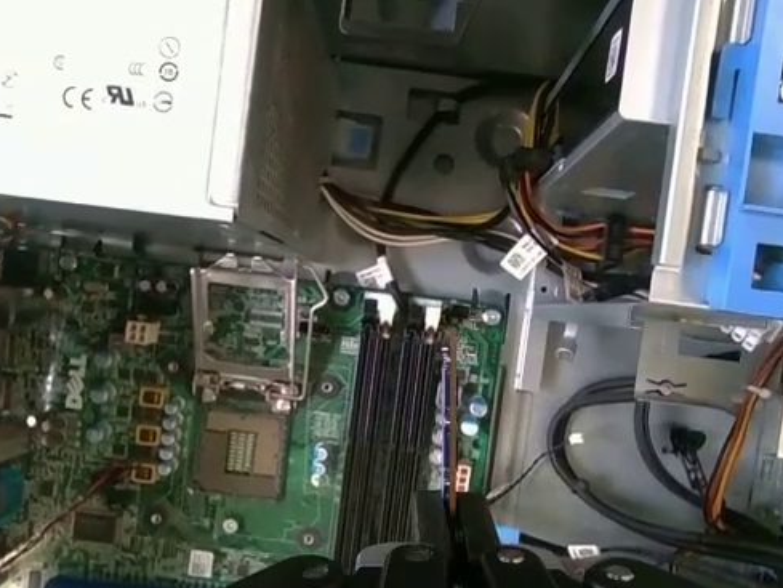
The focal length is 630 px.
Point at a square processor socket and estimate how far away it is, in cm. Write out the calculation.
Location: (242, 460)
Opposite edges: (201, 449), (285, 458)
Size in the image = √((285 − 201)² + (458 − 449)²) = 84 px
Actual size ≈ 4.0 cm
Depth = focal length × actual size ÷ size in the image = 630 × 4.0 ÷ 84 = 30.0 cm
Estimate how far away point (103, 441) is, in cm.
30.4
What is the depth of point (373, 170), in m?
0.306
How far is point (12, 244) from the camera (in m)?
0.285
